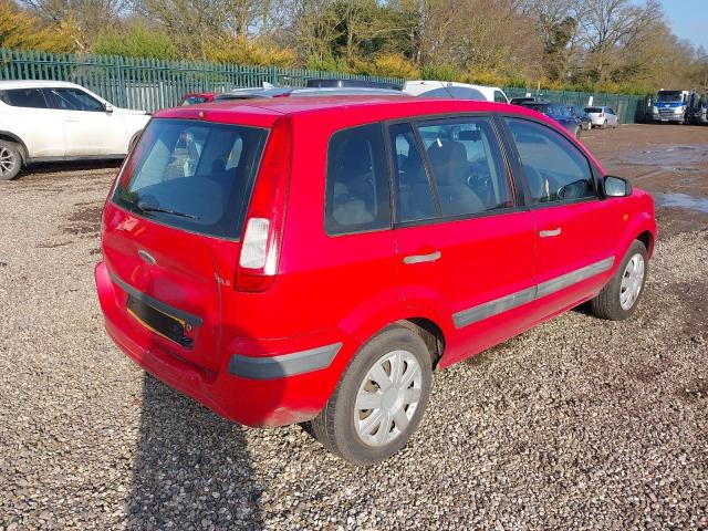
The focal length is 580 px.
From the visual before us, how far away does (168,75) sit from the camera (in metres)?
17.1

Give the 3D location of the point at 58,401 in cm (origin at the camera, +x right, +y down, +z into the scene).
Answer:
(-173, 79, 340)

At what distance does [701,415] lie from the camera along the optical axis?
346 cm

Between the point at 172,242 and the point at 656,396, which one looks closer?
the point at 172,242

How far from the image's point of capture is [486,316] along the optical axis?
3.34 meters

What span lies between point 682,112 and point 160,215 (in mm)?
53120

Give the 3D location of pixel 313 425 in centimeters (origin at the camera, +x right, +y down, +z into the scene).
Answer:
(-20, 77, 281)

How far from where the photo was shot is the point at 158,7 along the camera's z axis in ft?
83.8

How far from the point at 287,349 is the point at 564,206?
2.26 m

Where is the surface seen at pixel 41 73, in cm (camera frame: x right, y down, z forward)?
(-787, -483, 1465)

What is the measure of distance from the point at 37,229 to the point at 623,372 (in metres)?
6.78

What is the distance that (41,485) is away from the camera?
2691mm

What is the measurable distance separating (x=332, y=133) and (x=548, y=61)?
56.5 metres

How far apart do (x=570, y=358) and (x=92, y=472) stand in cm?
312

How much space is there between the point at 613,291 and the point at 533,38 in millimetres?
45153

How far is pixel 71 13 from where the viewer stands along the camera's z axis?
27922mm

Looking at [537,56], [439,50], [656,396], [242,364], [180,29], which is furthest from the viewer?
[537,56]

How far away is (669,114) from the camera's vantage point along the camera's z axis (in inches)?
1859

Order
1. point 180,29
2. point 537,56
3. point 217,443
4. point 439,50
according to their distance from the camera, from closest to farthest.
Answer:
point 217,443, point 180,29, point 439,50, point 537,56

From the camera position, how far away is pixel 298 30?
3195 cm

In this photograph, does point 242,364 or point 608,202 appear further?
point 608,202

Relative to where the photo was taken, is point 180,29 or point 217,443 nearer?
point 217,443

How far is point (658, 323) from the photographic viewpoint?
4848 mm
